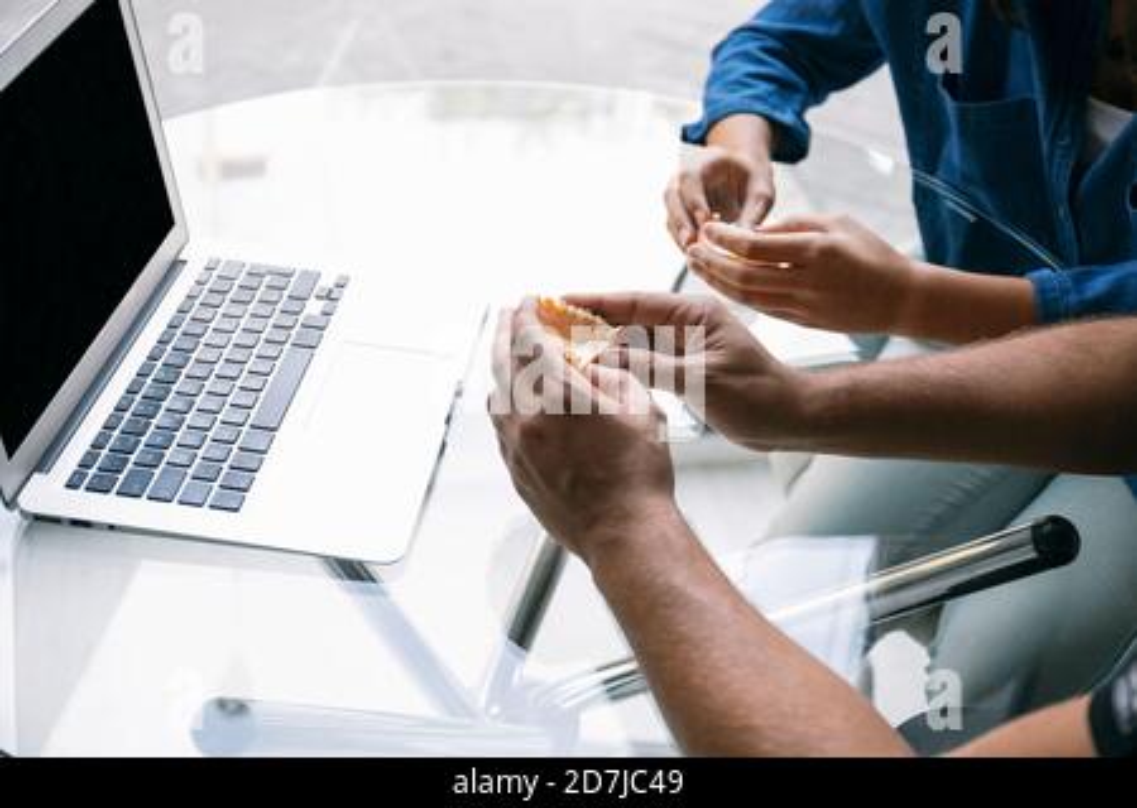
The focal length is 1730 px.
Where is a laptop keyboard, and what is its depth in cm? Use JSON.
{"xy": [213, 390], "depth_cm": 132.6}
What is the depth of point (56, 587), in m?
1.26
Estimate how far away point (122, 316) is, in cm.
134.2
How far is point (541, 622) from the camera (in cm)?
128.2
